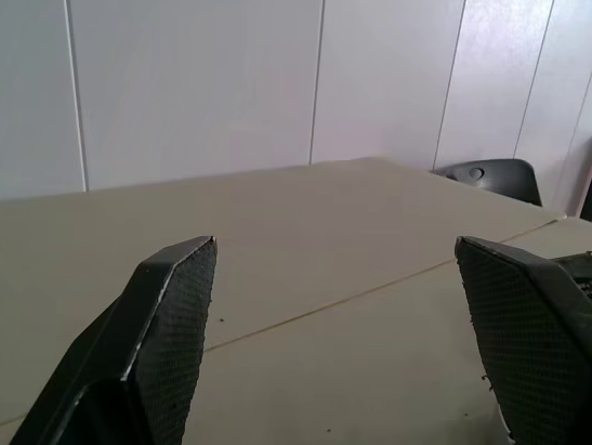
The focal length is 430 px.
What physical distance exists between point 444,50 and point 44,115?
79.2 cm

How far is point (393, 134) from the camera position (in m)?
0.911

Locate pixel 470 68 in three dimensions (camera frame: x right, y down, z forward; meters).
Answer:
(0.415, -0.367, 0.987)

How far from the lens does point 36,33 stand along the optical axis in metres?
0.489

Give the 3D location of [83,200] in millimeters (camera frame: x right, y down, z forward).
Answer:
(-273, -28, 544)

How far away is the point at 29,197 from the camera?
1.771ft

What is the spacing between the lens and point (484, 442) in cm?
23.4

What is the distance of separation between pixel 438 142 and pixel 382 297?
733 mm

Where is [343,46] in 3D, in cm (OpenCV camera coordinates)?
(8.7, -32.3, 76.1)

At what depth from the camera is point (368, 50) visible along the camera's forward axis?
796 mm

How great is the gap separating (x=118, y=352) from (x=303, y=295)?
0.314 metres

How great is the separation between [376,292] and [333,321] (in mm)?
63

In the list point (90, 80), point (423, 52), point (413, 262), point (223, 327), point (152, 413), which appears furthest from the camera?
point (423, 52)

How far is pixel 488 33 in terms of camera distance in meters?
0.986

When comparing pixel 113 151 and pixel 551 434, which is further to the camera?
pixel 113 151

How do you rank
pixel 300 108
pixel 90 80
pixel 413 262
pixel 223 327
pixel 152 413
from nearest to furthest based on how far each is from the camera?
pixel 152 413 → pixel 223 327 → pixel 413 262 → pixel 90 80 → pixel 300 108

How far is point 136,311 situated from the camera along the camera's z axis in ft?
0.223

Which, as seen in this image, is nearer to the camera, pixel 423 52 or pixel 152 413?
pixel 152 413

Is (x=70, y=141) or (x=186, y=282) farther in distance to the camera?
(x=70, y=141)

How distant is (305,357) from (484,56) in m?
0.977

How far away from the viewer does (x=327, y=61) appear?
2.459 ft

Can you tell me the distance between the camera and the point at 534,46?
111.5 centimetres

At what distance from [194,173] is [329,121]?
0.283 metres
